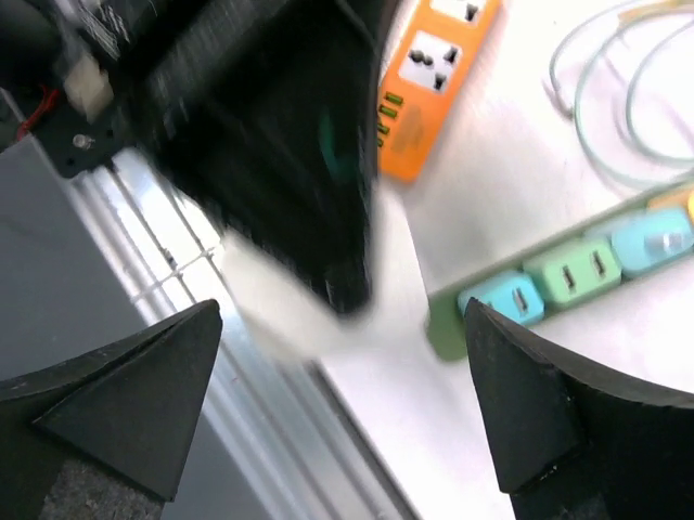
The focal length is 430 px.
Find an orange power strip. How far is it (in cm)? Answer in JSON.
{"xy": [447, 31], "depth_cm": 28.2}
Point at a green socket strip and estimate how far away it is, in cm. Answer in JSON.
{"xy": [562, 286], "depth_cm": 23.6}
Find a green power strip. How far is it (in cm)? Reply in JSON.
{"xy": [445, 327], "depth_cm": 28.9}
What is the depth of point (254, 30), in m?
0.095
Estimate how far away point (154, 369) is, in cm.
10.3
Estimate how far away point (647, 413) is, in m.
0.055
